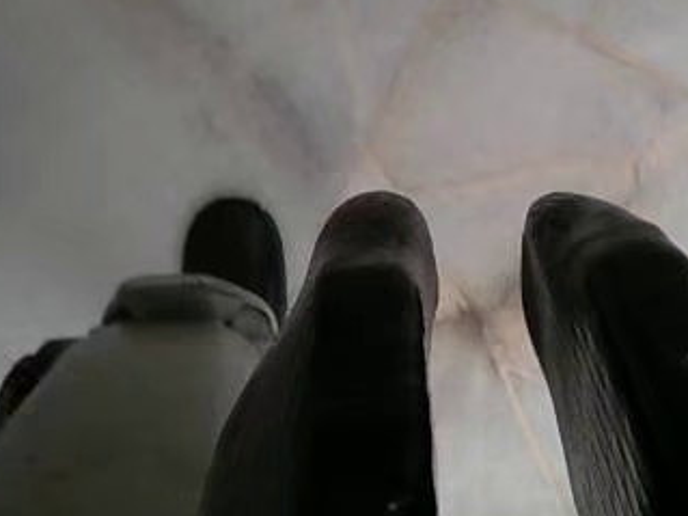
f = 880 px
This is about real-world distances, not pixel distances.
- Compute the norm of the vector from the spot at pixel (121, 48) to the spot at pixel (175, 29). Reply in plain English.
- Straight-line distance, the spot at pixel (121, 48) to the spot at pixel (175, 29): 4.1 cm.
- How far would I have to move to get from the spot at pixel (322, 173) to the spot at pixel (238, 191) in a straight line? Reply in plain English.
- In the real scene, the spot at pixel (322, 173) and the spot at pixel (238, 191) are separated by 6.2 cm, point to point.
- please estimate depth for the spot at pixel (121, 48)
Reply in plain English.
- Looking through the camera, the spot at pixel (121, 48) is about 62.5 cm away.
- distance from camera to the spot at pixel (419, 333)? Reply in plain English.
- Seen from the camera, the spot at pixel (419, 333) lies at a depth of 7.0 cm.
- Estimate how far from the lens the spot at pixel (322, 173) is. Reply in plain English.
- The depth at the spot at pixel (322, 173) is 63.9 cm.
